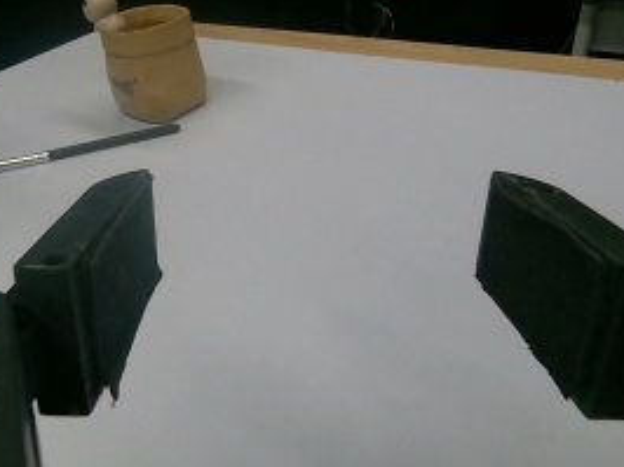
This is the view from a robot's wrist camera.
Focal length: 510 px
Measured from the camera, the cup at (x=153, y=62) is 39 cm away.
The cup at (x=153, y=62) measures 7 cm across.
